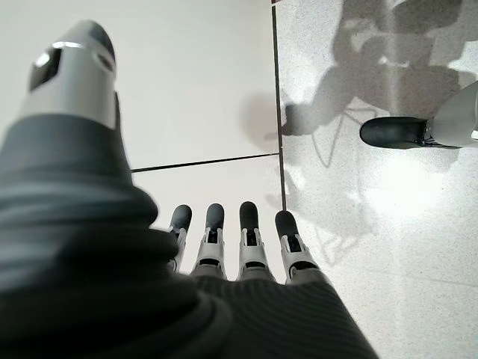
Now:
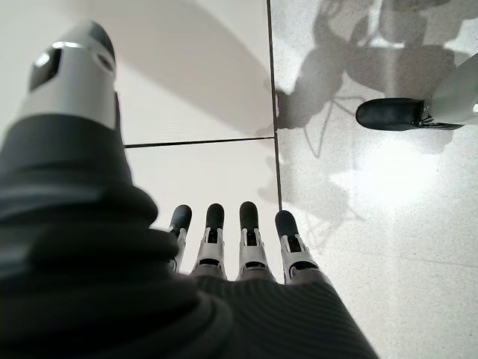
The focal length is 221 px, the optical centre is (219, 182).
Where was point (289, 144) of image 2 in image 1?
[294, 160]
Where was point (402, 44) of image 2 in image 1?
[406, 65]
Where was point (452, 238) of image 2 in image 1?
[458, 257]
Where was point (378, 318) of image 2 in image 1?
[384, 338]
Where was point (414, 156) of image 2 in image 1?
[418, 174]
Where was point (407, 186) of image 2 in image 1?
[412, 204]
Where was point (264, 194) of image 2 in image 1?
[269, 209]
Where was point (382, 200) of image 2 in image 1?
[387, 217]
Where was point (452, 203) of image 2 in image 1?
[458, 221]
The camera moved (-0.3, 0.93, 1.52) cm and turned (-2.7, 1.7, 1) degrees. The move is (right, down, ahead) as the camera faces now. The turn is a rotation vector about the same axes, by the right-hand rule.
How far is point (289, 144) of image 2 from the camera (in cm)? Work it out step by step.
Same point in image 1: (294, 160)
Lens distortion: small
Corrected for the turn = (294, 160) rotated by (2.7, -1.7, -1) degrees = (287, 148)
Disparity in y = 148 - 144 = 4 px, too small to triangulate
Depth by eye ≈ 71.3 cm
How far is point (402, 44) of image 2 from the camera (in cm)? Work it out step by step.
Same point in image 1: (406, 65)
Lens distortion: small
Corrected for the turn = (406, 65) rotated by (2.7, -1.7, -1) degrees = (398, 51)
Disparity in y = 51 - 44 = 7 px, too small to triangulate
Depth by eye ≈ 51.9 cm
